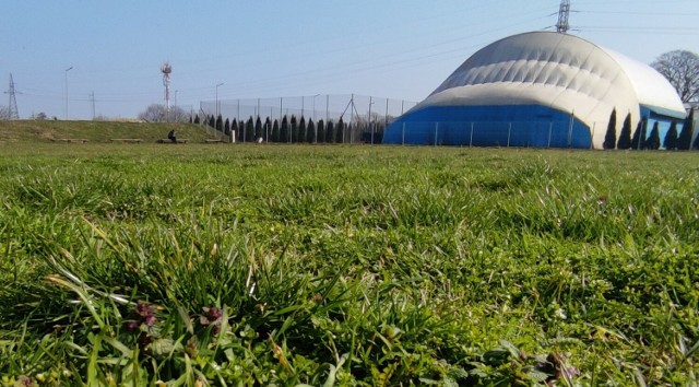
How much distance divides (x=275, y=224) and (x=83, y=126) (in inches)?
1624

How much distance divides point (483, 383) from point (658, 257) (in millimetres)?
1237

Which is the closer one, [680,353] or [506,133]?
[680,353]

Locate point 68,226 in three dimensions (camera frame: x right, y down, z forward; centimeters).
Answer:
(-137, 16, 222)

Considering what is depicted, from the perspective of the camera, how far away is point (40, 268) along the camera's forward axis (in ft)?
5.23

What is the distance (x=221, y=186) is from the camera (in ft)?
13.3

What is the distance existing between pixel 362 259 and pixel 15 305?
4.03 ft

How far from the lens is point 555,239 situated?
225 cm

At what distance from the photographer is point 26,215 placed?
235cm

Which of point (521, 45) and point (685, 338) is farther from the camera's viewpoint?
point (521, 45)

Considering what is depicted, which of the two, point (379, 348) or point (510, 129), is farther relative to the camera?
point (510, 129)

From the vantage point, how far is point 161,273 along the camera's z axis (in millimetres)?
1389

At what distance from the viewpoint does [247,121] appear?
4647 centimetres

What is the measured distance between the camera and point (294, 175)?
5164 millimetres

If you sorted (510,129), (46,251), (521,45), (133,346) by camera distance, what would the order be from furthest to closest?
(521,45), (510,129), (46,251), (133,346)

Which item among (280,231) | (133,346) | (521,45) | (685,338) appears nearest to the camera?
(133,346)

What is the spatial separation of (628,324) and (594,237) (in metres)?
0.95

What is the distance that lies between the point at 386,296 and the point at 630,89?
4727 cm

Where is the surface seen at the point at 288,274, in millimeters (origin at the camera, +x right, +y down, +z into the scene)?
(-198, 265, 1485)

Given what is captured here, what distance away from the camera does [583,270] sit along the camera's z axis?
1.87 m

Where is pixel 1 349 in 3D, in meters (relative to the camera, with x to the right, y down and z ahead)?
(-0.86, 0.39, 1.13)

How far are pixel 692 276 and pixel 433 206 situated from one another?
1329 millimetres

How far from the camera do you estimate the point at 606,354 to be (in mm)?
1317
